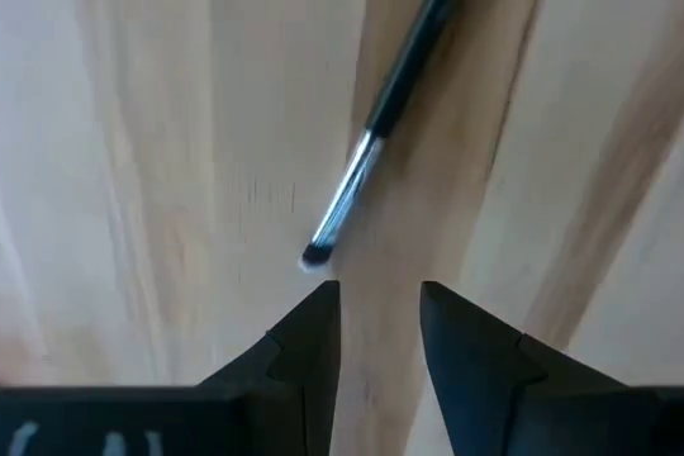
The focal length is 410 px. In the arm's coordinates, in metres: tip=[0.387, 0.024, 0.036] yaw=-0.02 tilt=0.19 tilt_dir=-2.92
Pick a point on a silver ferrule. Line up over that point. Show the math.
Silver ferrule: at (369, 143)
Spot straight below the gripper: (396, 254)
Gap right in the image ≈ -0.009 m
Gap up in the image ≈ 0.038 m
Image right, in the arm's axes = (cos(yaw), sin(yaw)) = (cos(-0.02), sin(-0.02)) = (1.000, -0.020)
Image up, in the arm's axes = (-sin(yaw), cos(yaw)) = (0.020, 1.000)
Move = gap right × image right + gap up × image up = -0.009 × (1.000, -0.020) + 0.038 × (0.020, 1.000) = (-0.008, 0.038) m
Goal = tip + move = (0.387, 0.024) + (-0.008, 0.038) = (0.379, 0.062) m
Length of the move = √((-0.008)² + 0.038²) = 0.039 m
Already lined up (within 0.02 m)? 0.039 ≥ 0.02, so no
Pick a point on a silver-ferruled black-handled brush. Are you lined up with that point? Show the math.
Silver-ferruled black-handled brush: at (400, 93)
Spot straight below the gripper: (396, 254)
Gap right in the image ≈ 0.000 m
Gap up in the image ≈ 0.052 m
Image right, in the arm's axes = (cos(yaw), sin(yaw)) = (cos(-0.02), sin(-0.02)) = (1.000, -0.020)
Image up, in the arm's axes = (-sin(yaw), cos(yaw)) = (0.020, 1.000)
Move = gap right × image right + gap up × image up = 0.000 × (1.000, -0.020) + 0.052 × (0.020, 1.000) = (0.001, 0.052) m
Goal = tip + move = (0.387, 0.024) + (0.001, 0.052) = (0.388, 0.076) m
Length of the move = √(0.001² + 0.052²) = 0.052 m
Lined up (within 0.02 m)? 0.052 ≥ 0.02, so no
